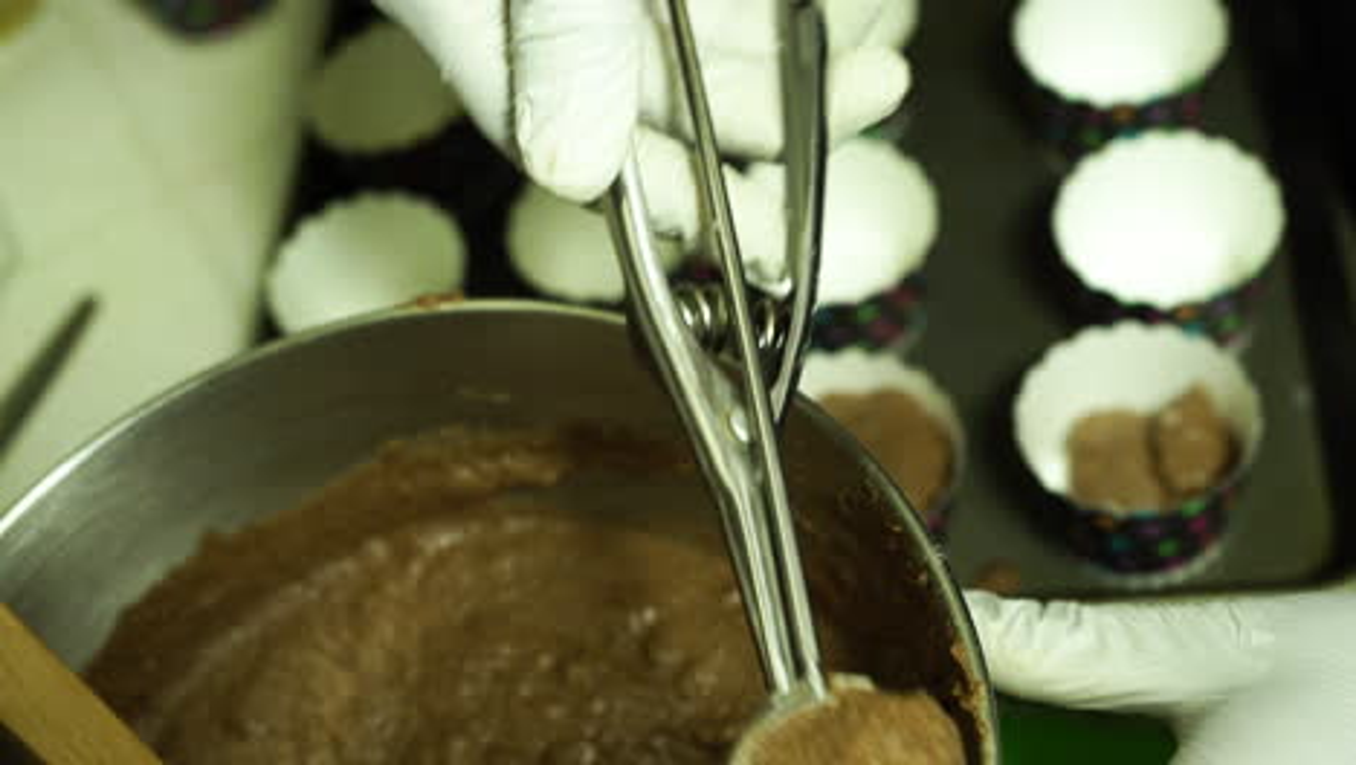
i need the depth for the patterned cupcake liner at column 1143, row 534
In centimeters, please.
~61.3 cm
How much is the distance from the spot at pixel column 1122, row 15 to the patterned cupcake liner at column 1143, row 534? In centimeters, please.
~18.4 cm
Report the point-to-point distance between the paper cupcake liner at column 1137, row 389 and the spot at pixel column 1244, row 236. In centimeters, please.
~6.3 cm
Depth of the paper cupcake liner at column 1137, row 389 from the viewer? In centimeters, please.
~65.2 cm
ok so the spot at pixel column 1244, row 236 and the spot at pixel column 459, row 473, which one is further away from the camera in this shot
The spot at pixel column 1244, row 236
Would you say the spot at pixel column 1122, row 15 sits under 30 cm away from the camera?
No
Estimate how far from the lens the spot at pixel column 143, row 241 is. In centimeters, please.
~70.6 cm
